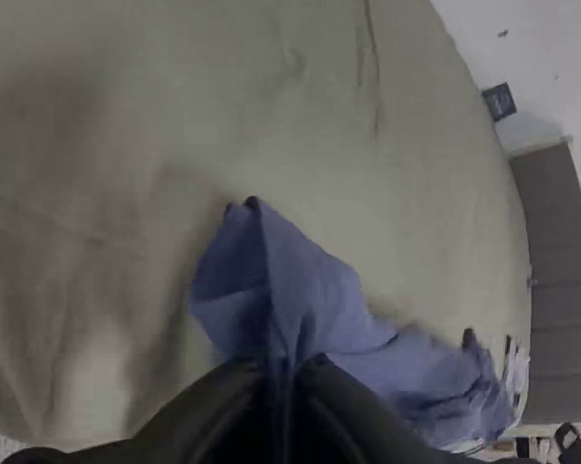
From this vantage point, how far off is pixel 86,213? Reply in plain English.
Looks like 11.9 centimeters.
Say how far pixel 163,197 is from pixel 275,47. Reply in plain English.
14.2 centimeters or so.
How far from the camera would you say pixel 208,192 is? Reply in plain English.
Somewhere near 16.3 centimeters.
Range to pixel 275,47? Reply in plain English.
About 21.4 centimeters.
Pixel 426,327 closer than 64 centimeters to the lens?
Yes
